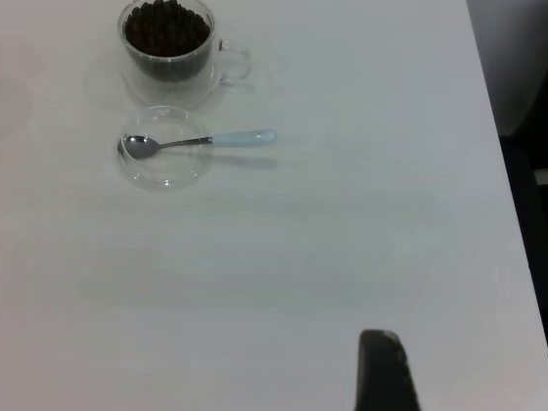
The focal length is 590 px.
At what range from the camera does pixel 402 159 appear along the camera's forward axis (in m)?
0.57

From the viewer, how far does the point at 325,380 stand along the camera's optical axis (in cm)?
46.0

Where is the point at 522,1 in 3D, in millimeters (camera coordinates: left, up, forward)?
(-351, 290, 855)

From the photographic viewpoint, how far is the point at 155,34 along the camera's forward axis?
1.745 ft

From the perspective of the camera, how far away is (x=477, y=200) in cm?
55.3

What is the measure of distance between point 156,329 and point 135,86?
9.89 inches

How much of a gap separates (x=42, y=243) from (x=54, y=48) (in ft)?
0.73

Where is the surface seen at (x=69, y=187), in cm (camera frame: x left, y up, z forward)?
(18.1, 1.6, 52.9)

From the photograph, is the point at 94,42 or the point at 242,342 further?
the point at 94,42

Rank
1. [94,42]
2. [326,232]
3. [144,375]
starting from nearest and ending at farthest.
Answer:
[144,375]
[326,232]
[94,42]

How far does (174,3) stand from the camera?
21.46 inches

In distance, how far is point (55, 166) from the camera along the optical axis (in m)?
0.54

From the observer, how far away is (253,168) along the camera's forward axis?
1.819 ft

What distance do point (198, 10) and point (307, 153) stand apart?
0.17m

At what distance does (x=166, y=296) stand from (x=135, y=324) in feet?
0.11

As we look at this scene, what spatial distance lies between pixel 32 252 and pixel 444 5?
0.51 meters

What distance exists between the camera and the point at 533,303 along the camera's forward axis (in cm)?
50.4

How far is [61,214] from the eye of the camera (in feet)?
1.69

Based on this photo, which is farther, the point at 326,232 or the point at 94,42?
the point at 94,42

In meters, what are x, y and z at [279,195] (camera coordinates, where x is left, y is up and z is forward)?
(-0.005, 0.009, 0.541)

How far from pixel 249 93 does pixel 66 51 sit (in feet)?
0.63

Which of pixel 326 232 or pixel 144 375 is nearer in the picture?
pixel 144 375

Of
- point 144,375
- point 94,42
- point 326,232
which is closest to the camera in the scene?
point 144,375
